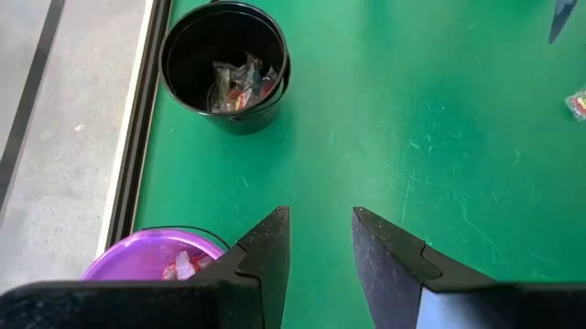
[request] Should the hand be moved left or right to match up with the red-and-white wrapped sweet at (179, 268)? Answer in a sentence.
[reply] To bring the tool in line with the red-and-white wrapped sweet at (179, 268), nudge it left.
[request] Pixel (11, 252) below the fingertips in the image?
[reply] Yes.
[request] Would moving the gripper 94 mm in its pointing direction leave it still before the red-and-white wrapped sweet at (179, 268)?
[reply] Yes
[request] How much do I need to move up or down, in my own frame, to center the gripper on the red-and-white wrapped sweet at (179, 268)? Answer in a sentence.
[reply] On the wrist cam picture, the red-and-white wrapped sweet at (179, 268) is away from where the fingers aim, vertically, by 166 mm down.
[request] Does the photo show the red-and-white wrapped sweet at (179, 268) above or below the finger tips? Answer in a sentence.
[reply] The red-and-white wrapped sweet at (179, 268) appears below the finger tips in the photo.
